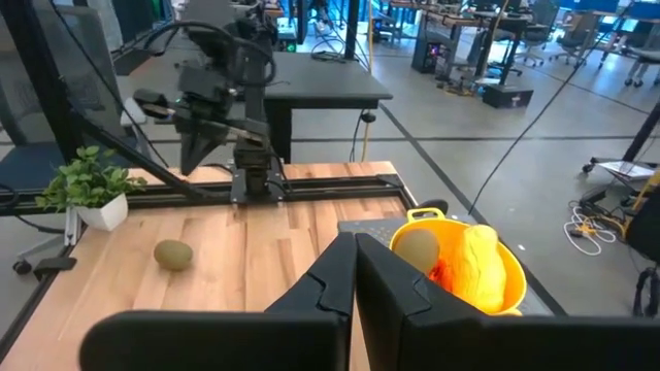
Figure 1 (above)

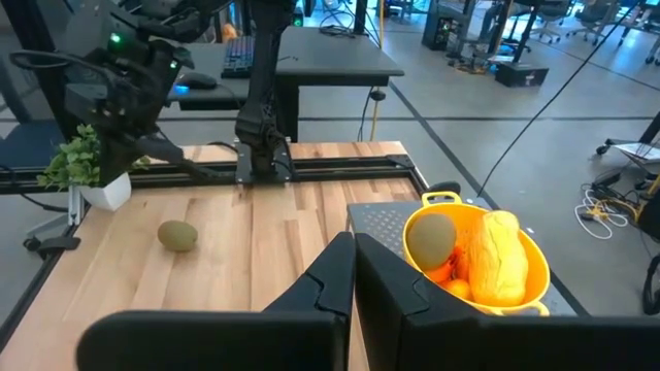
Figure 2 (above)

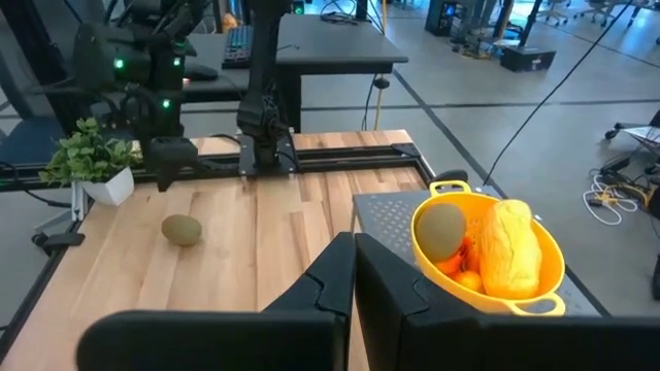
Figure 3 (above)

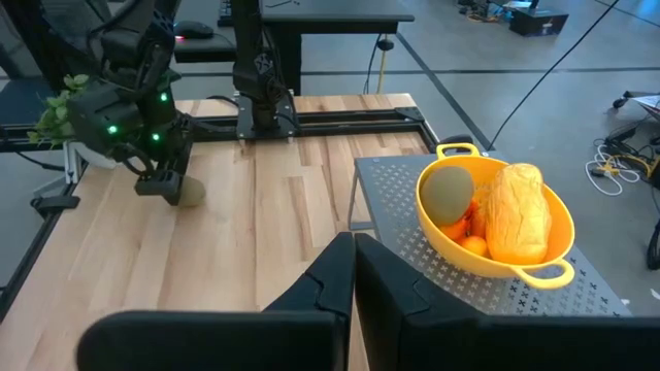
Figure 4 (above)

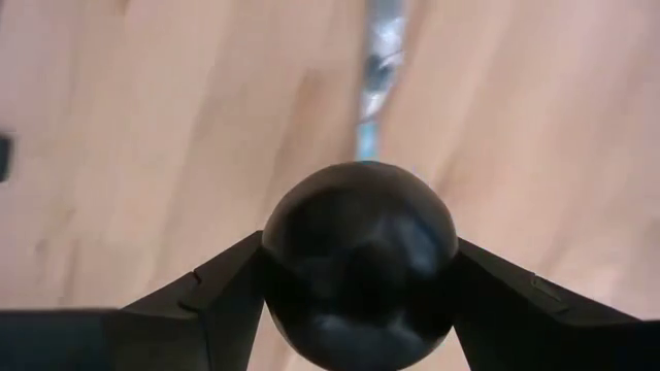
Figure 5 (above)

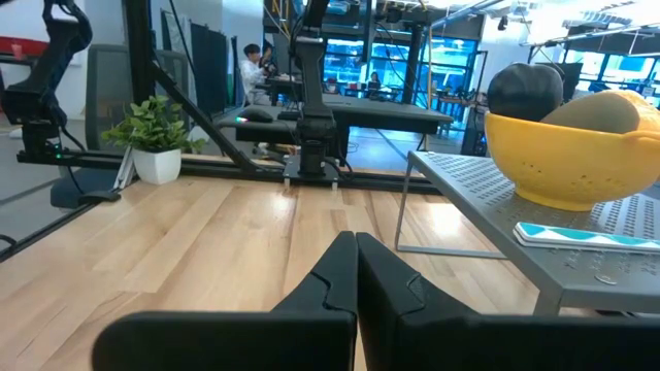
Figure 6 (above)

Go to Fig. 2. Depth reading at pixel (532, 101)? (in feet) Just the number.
12.3
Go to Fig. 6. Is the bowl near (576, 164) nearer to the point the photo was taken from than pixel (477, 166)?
Yes
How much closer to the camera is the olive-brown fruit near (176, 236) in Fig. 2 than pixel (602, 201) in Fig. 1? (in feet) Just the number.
6.2
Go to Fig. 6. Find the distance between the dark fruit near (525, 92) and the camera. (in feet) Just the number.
0.9
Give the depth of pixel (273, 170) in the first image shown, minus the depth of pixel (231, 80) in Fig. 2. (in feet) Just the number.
-0.8
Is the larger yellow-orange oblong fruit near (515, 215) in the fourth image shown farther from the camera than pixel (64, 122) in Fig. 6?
No
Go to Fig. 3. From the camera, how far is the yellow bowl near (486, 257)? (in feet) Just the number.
1.1
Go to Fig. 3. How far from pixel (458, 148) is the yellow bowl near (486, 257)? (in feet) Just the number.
7.9
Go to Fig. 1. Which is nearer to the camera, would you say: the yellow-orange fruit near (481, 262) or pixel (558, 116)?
yellow-orange fruit near (481, 262)
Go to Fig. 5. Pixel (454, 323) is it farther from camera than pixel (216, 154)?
No
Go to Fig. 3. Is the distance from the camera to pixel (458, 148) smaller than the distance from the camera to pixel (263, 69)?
No
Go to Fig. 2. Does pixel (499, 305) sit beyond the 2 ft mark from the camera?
No
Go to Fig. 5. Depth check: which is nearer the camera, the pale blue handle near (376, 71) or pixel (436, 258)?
pixel (436, 258)
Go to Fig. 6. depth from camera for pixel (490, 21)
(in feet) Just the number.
15.5
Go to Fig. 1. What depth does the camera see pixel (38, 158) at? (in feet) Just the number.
4.7
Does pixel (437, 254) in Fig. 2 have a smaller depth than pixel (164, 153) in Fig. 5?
No
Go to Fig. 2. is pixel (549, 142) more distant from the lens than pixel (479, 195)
Yes
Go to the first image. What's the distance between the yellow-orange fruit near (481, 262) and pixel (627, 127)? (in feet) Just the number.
16.3
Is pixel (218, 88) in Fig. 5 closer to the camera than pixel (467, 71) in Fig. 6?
Yes
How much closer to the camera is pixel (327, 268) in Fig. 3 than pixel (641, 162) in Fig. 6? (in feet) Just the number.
0.5
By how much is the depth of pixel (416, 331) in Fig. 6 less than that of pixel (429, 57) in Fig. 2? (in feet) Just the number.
15.9
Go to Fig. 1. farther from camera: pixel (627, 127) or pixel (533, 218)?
pixel (627, 127)
